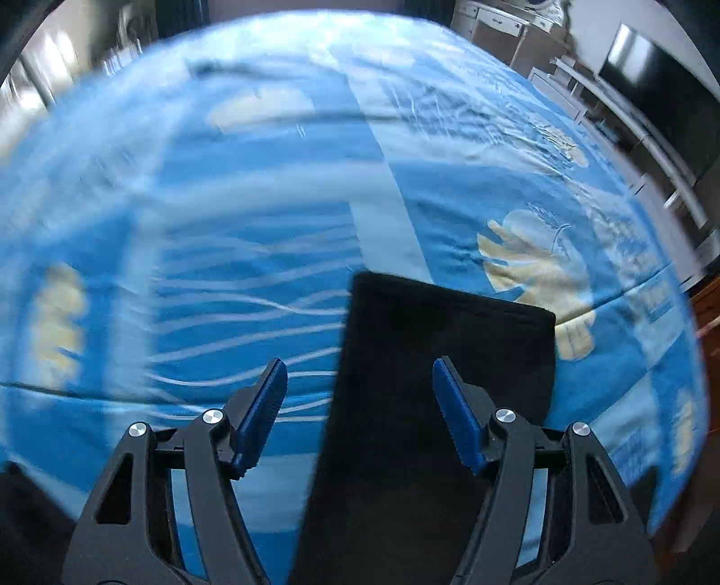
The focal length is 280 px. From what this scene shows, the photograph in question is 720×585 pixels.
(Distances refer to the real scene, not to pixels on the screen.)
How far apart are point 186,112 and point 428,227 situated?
326mm

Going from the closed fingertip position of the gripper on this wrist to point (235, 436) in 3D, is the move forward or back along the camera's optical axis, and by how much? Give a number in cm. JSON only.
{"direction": "back", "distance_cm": 6.4}

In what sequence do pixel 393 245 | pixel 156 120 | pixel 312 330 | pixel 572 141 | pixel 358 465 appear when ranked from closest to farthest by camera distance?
pixel 358 465
pixel 312 330
pixel 393 245
pixel 156 120
pixel 572 141

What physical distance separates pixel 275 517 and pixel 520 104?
607mm

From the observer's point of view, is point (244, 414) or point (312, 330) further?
point (312, 330)

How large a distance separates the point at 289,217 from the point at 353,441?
0.141 meters

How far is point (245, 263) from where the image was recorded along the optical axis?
0.157 metres

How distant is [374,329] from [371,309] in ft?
0.040

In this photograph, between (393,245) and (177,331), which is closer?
(177,331)

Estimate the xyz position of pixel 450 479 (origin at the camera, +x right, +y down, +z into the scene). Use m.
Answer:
(0.047, 0.099, 0.115)

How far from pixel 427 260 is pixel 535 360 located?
0.096m

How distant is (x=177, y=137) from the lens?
218mm

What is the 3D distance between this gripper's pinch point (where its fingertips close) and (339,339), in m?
0.022

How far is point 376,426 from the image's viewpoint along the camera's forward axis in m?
0.126

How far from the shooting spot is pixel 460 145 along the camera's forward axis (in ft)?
0.781

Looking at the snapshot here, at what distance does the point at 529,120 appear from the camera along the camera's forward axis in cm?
31.8

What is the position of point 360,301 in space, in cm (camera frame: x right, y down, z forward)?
(0.0, 0.6, 15.4)

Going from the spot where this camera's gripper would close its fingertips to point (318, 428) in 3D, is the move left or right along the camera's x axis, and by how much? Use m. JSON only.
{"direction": "left", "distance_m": 0.022}

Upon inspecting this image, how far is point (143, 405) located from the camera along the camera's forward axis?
111 mm

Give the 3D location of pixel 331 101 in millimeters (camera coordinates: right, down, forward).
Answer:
(-32, -210, 256)

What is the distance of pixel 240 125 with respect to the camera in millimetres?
227

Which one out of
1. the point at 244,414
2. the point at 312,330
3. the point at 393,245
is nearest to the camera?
the point at 244,414

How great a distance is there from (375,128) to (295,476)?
0.280 m

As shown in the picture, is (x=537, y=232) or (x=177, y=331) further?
(x=537, y=232)

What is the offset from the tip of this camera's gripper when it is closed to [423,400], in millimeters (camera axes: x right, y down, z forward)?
(32, 20, 4)

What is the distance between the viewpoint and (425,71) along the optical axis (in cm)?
34.7

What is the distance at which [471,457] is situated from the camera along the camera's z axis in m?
0.066
